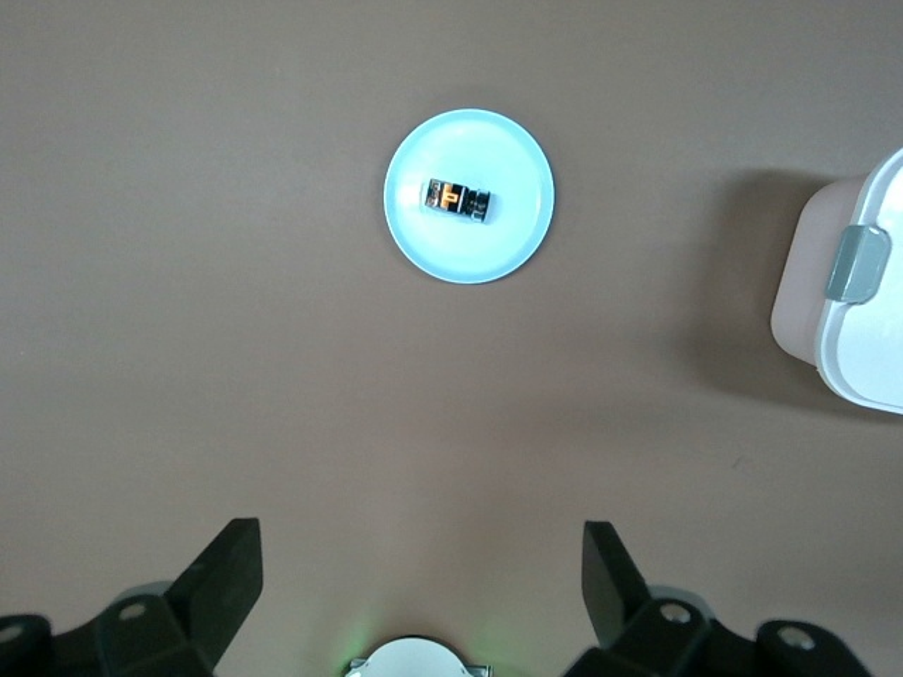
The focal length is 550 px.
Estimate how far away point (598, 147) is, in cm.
60.0
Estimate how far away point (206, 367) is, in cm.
65.9
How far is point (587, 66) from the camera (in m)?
0.586
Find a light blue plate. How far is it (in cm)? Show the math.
Pixel: (477, 148)
Endpoints: (469, 110), (469, 282)
Size in the image = 282 - 110 = 172 px
Physical size ≈ 18.5 cm
Depth = focal length * physical size / size in the image = 550 * 18.5 / 172 = 59.2 cm
